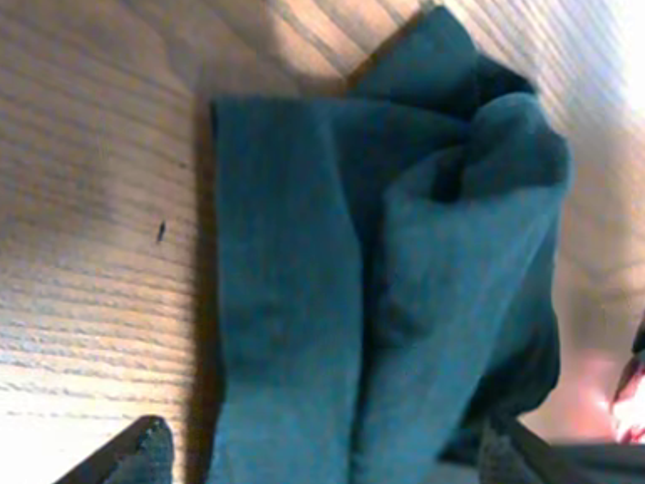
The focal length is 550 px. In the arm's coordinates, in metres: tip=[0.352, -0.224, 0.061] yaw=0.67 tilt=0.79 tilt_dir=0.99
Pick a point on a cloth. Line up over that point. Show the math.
Cloth: at (394, 183)
Going straight down, the gripper lands at: (125, 328)
Offset right in the picture ≈ 0.091 m
Offset up in the picture ≈ 0.034 m
Picture right, in the arm's axes = (cos(yaw), sin(yaw)) = (cos(0.67), sin(0.67)) = (0.784, 0.621)
Picture up, in the arm's axes = (-sin(yaw), cos(yaw)) = (-0.621, 0.784)
Move = offset right * picture right + offset up * picture up = 0.091 * (0.784, 0.621) + 0.034 * (-0.621, 0.784) = (0.050, 0.083) m
Goal = tip + move = (0.352, -0.224) + (0.050, 0.083) = (0.402, -0.141) m
Length of the move = sqrt(0.050^2 + 0.083^2) = 0.097 m
Lined up before moving (within 0.02 m)? 0.097 >= 0.02, so no
